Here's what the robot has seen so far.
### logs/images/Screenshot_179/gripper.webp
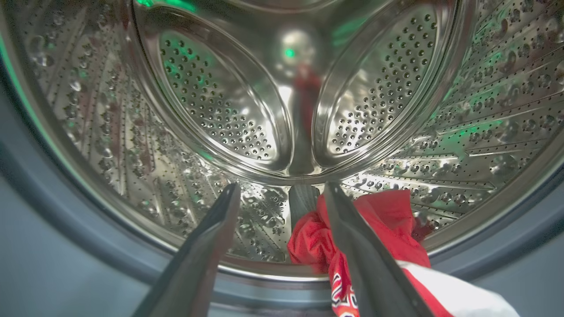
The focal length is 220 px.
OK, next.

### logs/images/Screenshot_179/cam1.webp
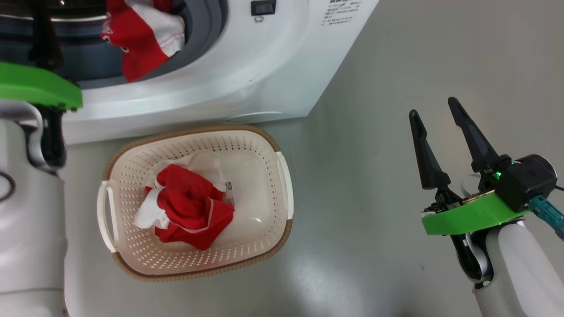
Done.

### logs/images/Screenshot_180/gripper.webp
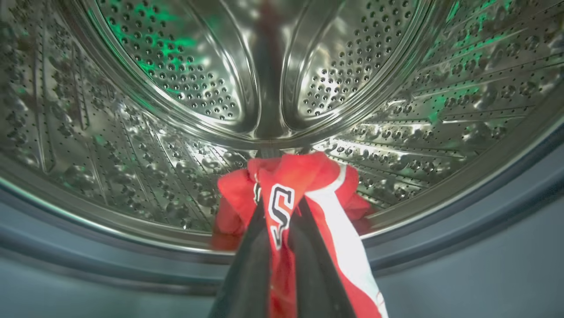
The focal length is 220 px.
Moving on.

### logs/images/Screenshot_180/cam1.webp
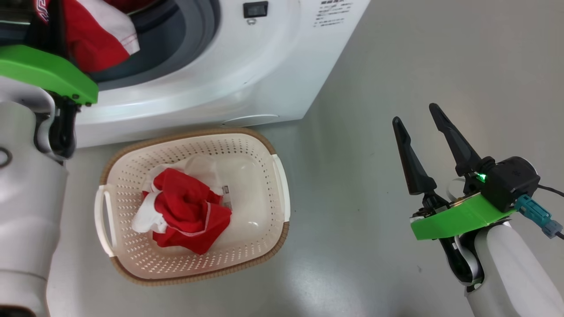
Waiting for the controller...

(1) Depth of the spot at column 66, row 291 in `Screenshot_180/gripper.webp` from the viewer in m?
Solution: 0.119
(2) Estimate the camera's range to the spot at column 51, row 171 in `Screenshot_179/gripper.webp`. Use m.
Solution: 0.127
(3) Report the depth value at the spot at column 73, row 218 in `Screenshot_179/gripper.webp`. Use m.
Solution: 0.134
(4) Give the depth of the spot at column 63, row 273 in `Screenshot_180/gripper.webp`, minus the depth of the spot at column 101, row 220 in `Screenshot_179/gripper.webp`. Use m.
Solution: -0.027
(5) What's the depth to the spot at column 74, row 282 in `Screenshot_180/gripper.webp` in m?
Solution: 0.126
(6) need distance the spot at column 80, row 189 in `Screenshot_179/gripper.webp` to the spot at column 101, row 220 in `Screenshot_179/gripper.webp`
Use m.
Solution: 0.026
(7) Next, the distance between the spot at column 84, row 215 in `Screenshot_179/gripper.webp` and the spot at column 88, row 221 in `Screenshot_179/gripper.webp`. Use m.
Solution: 0.005
